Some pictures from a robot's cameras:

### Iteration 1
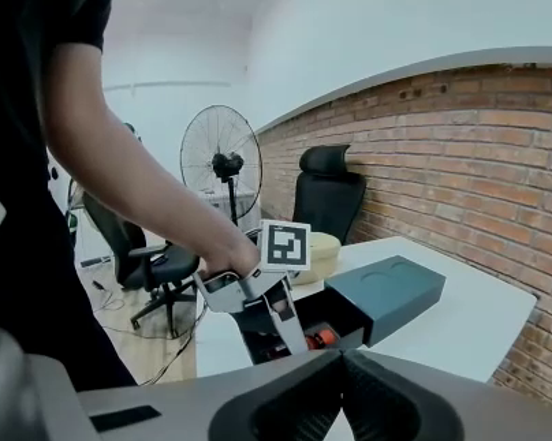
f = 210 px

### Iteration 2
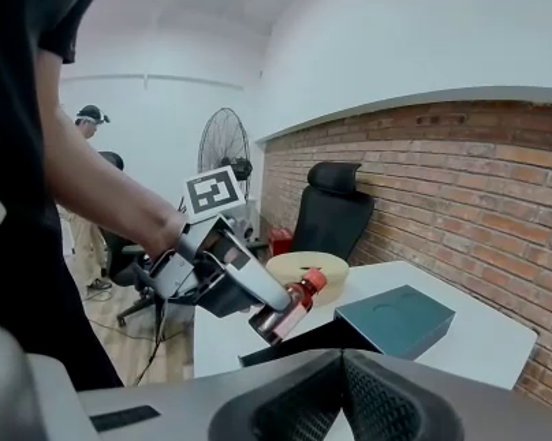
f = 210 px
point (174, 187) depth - 2.79 meters
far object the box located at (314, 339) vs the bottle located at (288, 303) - The box
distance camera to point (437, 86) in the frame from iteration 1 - 0.58 meters
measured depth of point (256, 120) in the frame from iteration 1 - 2.44 meters
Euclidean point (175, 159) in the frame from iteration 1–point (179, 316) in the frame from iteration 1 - 2.02 meters
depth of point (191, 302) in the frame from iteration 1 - 1.79 meters
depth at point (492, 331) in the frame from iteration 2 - 0.30 meters
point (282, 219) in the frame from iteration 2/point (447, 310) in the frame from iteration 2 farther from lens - Point (282, 219) in the frame from iteration 2
